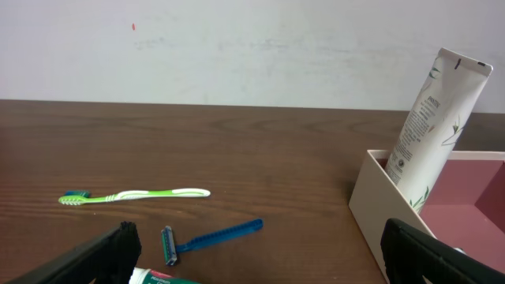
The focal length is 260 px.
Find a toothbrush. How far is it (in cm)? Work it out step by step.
Location: (76, 197)
Endpoints: (59, 198), (209, 195)
Span in the image = sqrt((209 - 59)^2 + (198 - 195)^2) = 150 px
Actual span: about 19.2 cm
Distance = focal length * actual span / span in the image = 260 * 19.2 / 150 = 33.3 cm
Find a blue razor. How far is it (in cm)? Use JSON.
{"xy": [207, 240], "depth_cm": 28.9}
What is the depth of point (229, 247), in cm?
28.6
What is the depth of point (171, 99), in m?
0.61
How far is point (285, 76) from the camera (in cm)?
59.3
